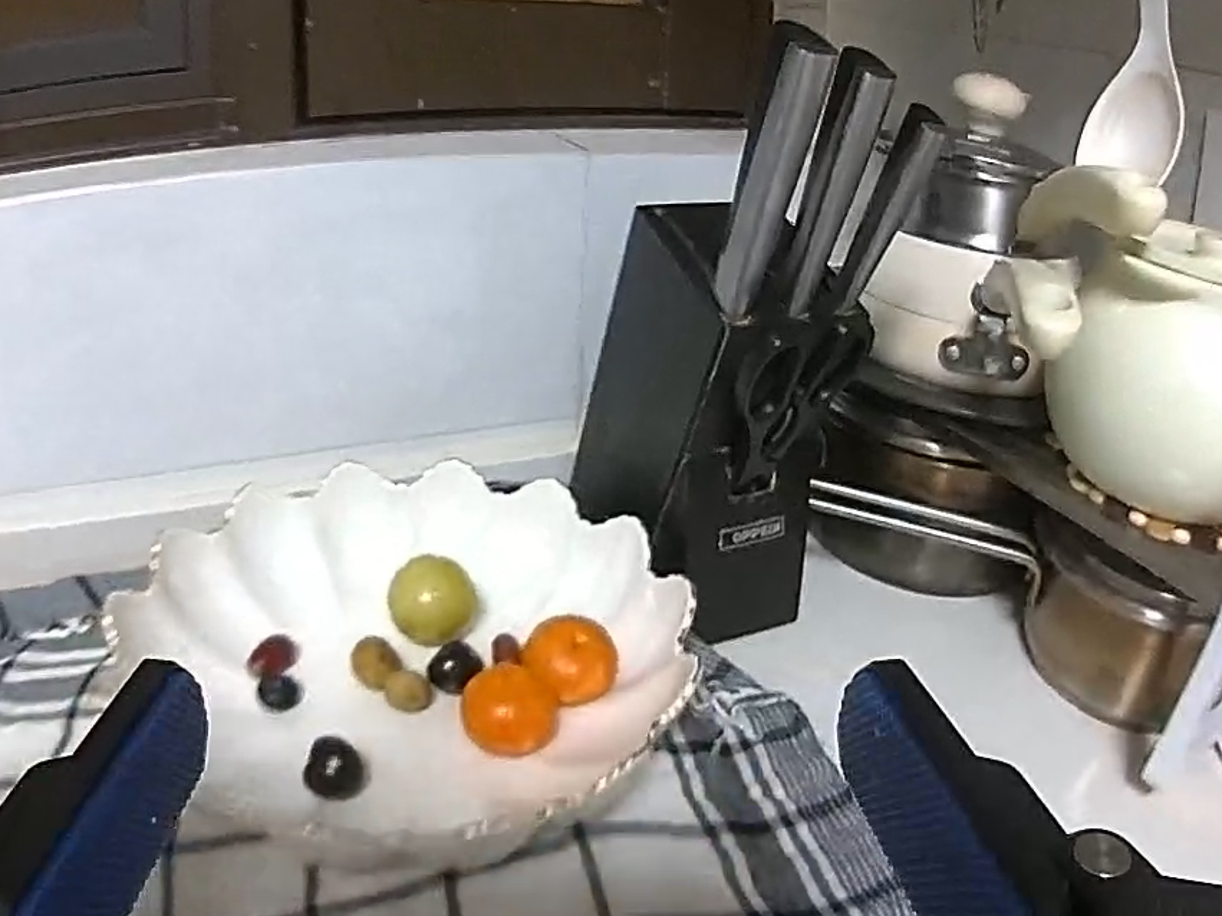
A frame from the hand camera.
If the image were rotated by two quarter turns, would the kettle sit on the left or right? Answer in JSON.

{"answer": "left"}

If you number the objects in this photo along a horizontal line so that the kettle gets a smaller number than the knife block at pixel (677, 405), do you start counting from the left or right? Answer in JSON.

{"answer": "right"}

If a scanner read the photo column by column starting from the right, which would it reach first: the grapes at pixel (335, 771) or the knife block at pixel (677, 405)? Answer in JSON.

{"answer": "the knife block"}

